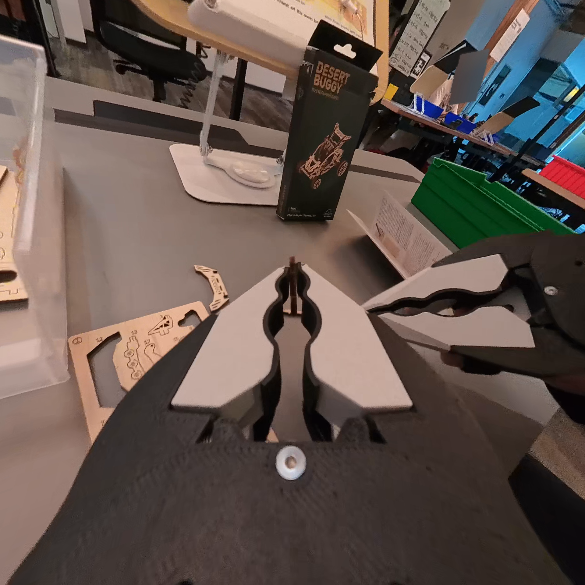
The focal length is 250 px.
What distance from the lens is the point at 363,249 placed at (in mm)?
381

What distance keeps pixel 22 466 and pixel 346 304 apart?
0.590ft

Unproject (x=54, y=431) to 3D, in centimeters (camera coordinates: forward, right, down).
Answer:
(13.5, -13.1, 7.7)

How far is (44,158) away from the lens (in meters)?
0.145

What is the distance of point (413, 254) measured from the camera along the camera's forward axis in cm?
33.8

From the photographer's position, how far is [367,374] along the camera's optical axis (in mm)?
72

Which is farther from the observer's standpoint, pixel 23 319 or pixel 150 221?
pixel 150 221

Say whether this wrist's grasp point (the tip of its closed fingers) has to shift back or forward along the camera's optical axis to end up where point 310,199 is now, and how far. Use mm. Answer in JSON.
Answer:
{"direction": "forward", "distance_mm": 200}

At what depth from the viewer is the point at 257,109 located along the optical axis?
3.318 m

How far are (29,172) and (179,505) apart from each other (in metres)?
0.158

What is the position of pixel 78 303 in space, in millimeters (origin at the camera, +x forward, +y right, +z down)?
(186, -162, 8)

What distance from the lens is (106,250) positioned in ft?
0.740

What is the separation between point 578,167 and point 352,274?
6.042 feet

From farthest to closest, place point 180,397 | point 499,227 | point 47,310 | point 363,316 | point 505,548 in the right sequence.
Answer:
point 499,227, point 47,310, point 363,316, point 180,397, point 505,548

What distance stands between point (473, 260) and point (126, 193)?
1.159 feet

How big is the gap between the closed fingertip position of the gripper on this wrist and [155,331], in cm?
11.9

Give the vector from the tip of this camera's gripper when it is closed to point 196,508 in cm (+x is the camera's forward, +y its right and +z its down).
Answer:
(-10.8, -1.7, 5.4)

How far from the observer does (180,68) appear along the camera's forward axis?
4.535 ft

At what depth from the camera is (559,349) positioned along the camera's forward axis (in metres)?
0.133

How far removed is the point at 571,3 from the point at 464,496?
8582 mm

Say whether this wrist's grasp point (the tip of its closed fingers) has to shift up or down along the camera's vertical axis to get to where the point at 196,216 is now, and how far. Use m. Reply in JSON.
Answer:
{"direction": "up", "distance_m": 0.077}

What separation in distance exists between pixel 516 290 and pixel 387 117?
282.8 cm

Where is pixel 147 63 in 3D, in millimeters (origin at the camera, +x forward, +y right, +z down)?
(1350, -797, -1261)

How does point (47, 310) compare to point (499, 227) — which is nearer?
point (47, 310)

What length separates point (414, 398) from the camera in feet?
0.214

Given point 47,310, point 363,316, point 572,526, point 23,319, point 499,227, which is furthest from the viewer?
point 499,227

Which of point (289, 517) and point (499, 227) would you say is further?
point (499, 227)
